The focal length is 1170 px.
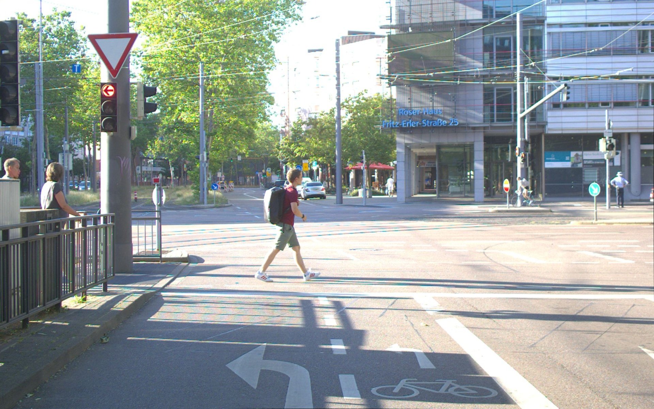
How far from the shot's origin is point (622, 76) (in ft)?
236

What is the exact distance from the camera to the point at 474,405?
7983 mm

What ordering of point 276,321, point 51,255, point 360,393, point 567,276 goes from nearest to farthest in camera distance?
1. point 360,393
2. point 51,255
3. point 276,321
4. point 567,276

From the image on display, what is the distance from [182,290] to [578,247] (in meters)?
13.6

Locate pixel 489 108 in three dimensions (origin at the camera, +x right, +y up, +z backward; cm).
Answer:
(1054, 583, -7472)

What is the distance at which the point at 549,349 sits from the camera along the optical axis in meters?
10.7

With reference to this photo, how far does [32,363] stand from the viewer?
8.94m

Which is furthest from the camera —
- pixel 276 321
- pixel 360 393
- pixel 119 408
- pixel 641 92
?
pixel 641 92

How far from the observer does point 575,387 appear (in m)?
8.83

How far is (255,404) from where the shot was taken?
7.91 metres

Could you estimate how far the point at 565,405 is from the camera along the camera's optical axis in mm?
8059

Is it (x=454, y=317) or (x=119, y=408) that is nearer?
(x=119, y=408)

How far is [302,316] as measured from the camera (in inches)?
516

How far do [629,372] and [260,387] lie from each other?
3131 mm

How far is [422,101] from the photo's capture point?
3009 inches

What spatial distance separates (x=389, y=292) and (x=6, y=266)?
712cm

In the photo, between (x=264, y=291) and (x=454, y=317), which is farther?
(x=264, y=291)

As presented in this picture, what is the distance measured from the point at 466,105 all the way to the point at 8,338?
65375mm

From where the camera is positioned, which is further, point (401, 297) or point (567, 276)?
point (567, 276)

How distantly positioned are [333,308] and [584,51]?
6120 centimetres

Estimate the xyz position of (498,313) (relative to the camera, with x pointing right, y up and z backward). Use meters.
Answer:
(2.04, -1.31, -13.67)

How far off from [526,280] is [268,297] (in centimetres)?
506

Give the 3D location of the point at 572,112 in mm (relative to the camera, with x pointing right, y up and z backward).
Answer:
(15327, 5414, -72241)
